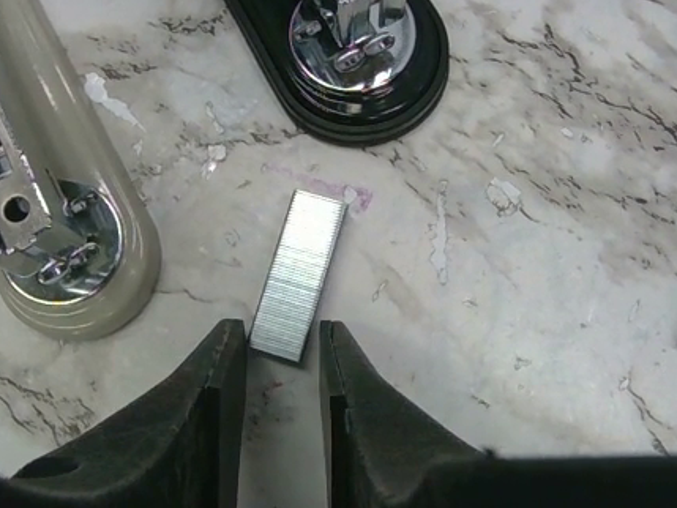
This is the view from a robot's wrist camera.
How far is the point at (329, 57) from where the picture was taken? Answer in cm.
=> The point at (329, 57) sits about 15.3 cm away.
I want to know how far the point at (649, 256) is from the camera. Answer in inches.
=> Its depth is about 6.1 in.
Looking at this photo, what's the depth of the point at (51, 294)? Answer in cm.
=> It's 14.6 cm away.
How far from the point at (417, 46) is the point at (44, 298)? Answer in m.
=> About 0.100 m apart.
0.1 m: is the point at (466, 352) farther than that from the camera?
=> yes
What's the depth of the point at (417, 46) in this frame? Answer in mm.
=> The depth is 156 mm.
